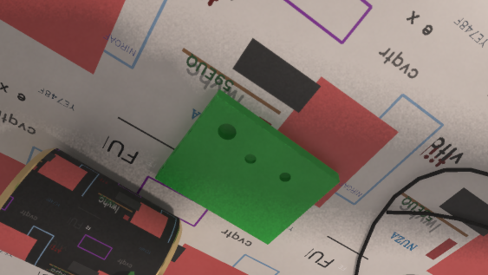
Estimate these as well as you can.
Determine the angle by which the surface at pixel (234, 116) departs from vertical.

90°

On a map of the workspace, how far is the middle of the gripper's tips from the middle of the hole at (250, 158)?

3.3 cm

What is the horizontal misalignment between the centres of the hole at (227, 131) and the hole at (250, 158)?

2.6 cm

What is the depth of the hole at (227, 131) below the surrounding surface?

0.6 cm

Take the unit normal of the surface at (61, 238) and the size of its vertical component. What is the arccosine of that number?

30°

